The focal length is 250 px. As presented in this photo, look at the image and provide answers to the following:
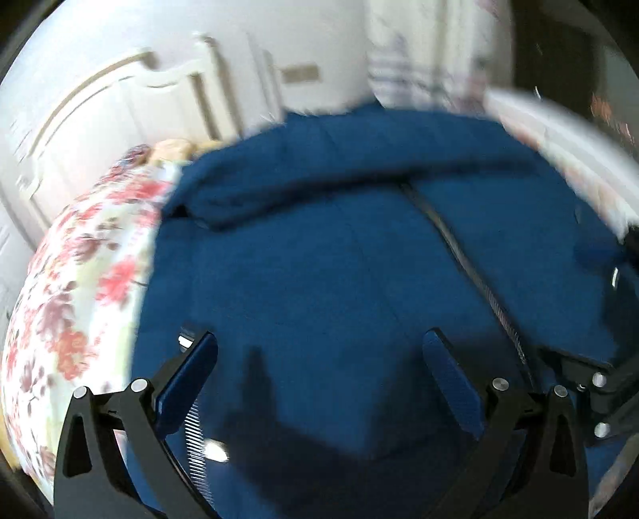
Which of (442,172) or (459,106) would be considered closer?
(442,172)

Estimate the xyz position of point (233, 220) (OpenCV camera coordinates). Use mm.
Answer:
(-79, -39, 209)

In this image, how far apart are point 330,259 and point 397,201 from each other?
8.6cm

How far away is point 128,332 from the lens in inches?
6.90

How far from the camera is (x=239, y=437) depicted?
101mm

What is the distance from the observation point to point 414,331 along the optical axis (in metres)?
0.126

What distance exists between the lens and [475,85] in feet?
1.308

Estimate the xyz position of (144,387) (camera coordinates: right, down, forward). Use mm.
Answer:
(-61, 43, 61)

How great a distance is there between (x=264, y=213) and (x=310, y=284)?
0.090 meters

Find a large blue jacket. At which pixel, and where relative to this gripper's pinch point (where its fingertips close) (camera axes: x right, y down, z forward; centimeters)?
(319, 248), offset (-0.1, -4.6, 4.8)

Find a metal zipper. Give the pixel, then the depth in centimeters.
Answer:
(467, 264), 14.7 centimeters

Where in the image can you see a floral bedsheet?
(80, 279)

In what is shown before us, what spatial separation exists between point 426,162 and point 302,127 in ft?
0.525

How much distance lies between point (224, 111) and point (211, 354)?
1122 mm

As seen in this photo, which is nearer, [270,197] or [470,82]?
[270,197]

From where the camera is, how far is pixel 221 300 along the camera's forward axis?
16.2 cm

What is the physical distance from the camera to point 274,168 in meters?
0.214

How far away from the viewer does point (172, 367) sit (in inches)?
2.97

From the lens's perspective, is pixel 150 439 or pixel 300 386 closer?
pixel 150 439

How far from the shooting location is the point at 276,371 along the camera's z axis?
4.88 inches
